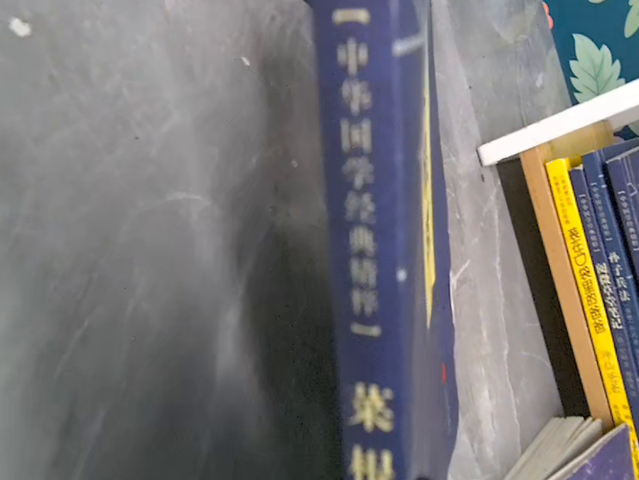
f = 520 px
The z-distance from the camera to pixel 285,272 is 7.5 inches.
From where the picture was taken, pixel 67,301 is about 5.5 inches away.
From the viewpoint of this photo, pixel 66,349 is 5.4 inches away.
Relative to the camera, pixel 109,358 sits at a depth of 5.7 inches.
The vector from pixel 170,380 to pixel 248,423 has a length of 1.2 inches.
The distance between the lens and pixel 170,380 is 6.0 inches.
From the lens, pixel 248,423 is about 6.6 inches away.
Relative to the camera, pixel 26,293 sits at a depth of 5.2 inches.
